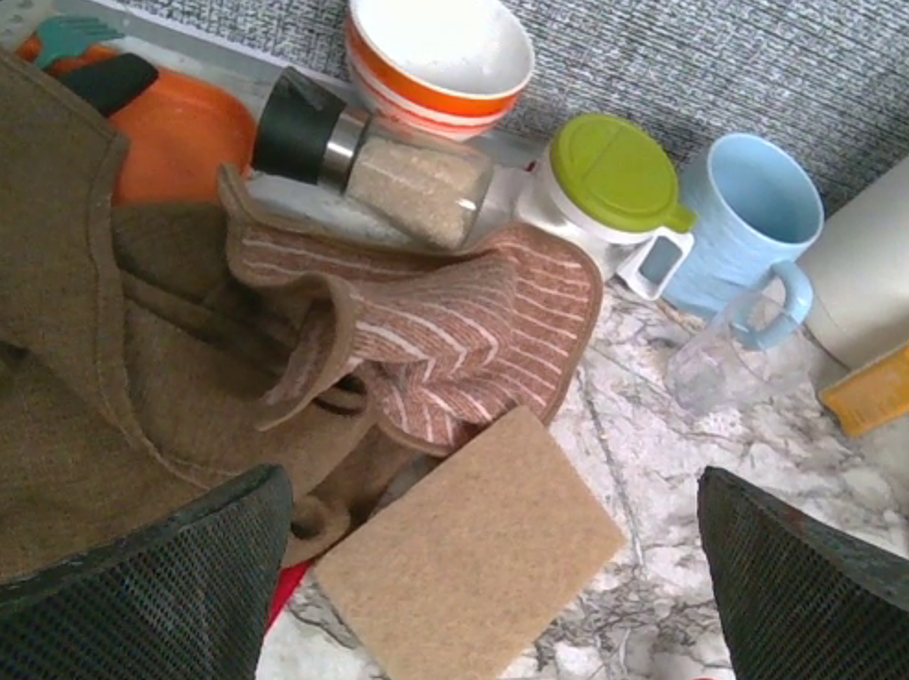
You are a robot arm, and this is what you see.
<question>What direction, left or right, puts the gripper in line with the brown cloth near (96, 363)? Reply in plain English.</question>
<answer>To reach the brown cloth near (96, 363), the hand has to go left.</answer>
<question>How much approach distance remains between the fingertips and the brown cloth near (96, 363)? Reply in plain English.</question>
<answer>The forward distance from the fingertips along the tool axis to the brown cloth near (96, 363) is 4.0 in.</answer>
